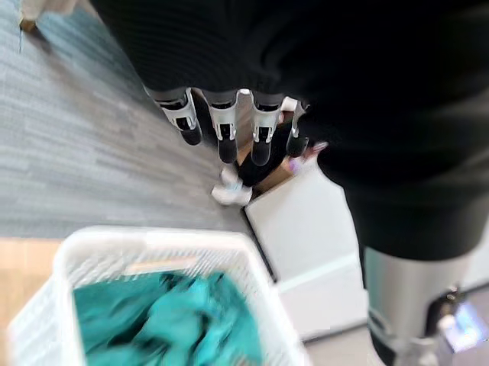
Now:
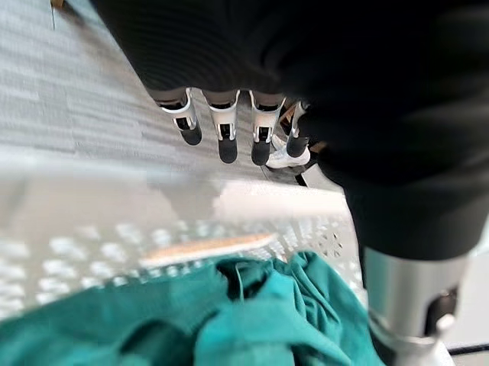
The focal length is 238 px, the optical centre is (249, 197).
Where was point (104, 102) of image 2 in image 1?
[61, 127]
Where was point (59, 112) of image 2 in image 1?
[17, 133]
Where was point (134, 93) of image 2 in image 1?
[92, 121]
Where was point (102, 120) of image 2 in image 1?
[57, 143]
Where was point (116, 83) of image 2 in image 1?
[75, 109]
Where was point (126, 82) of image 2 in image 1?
[85, 109]
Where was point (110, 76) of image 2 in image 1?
[70, 102]
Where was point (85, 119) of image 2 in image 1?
[41, 141]
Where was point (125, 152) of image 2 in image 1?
[77, 175]
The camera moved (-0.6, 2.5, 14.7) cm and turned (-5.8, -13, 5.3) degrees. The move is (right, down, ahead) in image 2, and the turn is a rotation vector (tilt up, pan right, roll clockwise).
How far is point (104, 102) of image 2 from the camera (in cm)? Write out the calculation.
Same point in image 1: (61, 127)
Lens distortion: small
Corrected for the turn = (61, 127) rotated by (5.8, 13, -5.3) degrees = (127, 125)
Disparity in x = 127 - 104 = 23 px
Pixels from centre = 127 - 249 = -122 px
Depth = (focal length * move right - pixels from centre * move ahead) / disparity = (238 * (-0.6) - (-122) * 14.7) / 23 = (-142.8 - (-1793.4)) / 23 = 1650.6 / 23 = 71.8 cm
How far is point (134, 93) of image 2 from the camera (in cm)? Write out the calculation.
Same point in image 1: (92, 121)
Lens distortion: small
Corrected for the turn = (92, 121) rotated by (5.8, 13, -5.3) degrees = (150, 115)
Disparity in y = 115 - 93 = 22 px
Pixels from centre = 115 - 197 = -82 px
Depth = (focal length * move down - pixels from centre * move ahead) / disparity = (238 * 2.5 - (-82) * 14.7) / 22 = (595 - (-1205.4)) / 22 = 1800.4 / 22 = 81.8 cm
